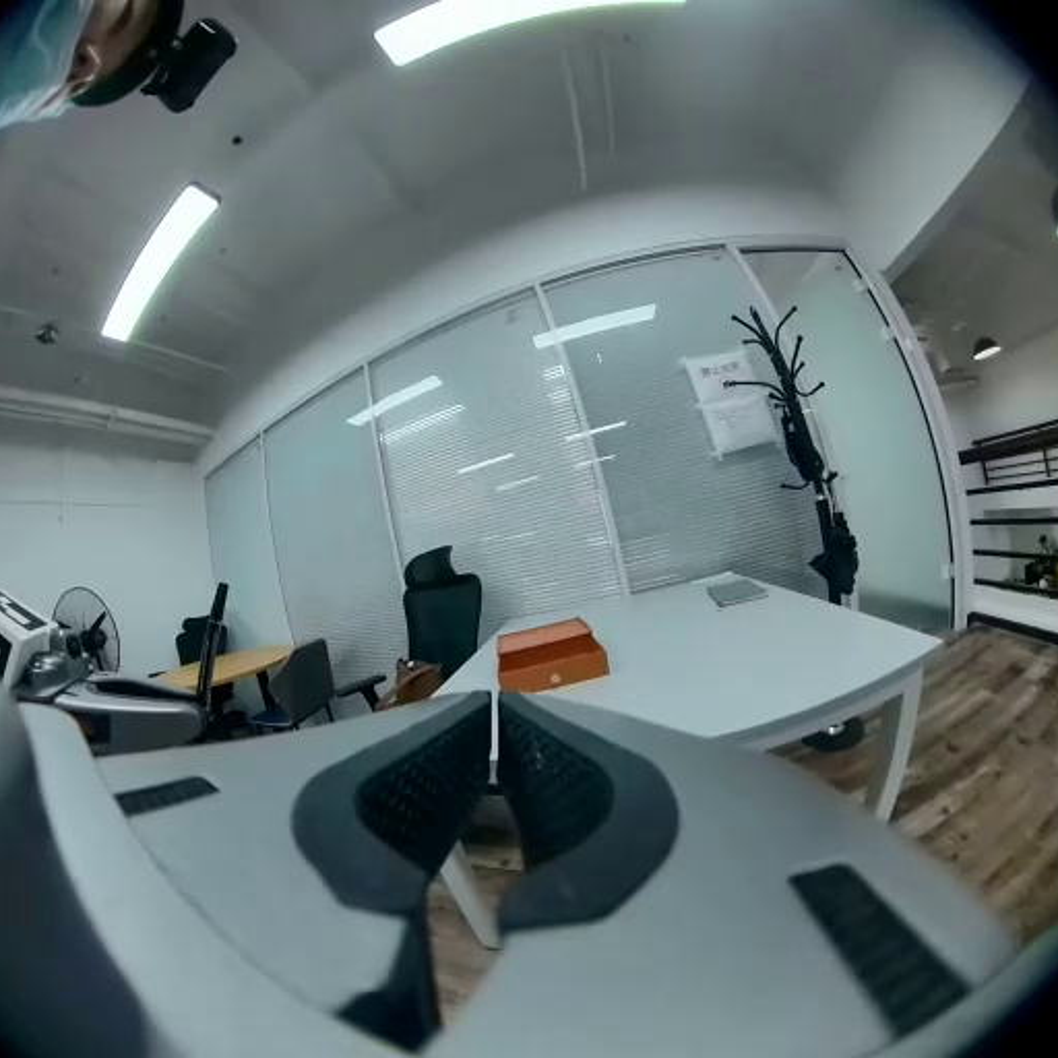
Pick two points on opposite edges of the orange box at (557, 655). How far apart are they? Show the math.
Physical span ≈ 26.8 cm
Opposite edges: (498, 669), (601, 645)
Apparent span = sqrt((601 - 498)^2 + (669 - 645)^2) = 106 px
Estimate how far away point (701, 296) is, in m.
1.182
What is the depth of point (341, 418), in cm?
183.9
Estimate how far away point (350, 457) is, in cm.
180.5
